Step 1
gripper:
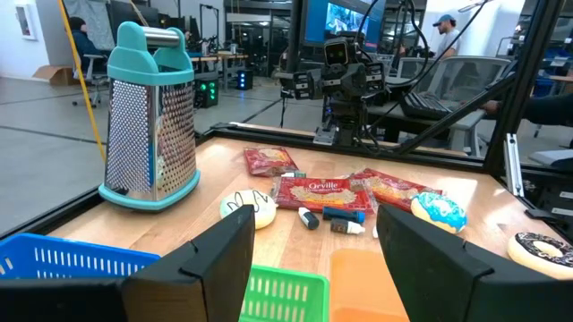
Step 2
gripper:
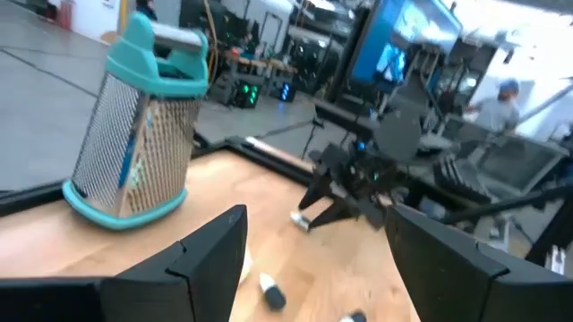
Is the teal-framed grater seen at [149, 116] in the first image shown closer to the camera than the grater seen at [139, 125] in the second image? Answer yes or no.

no

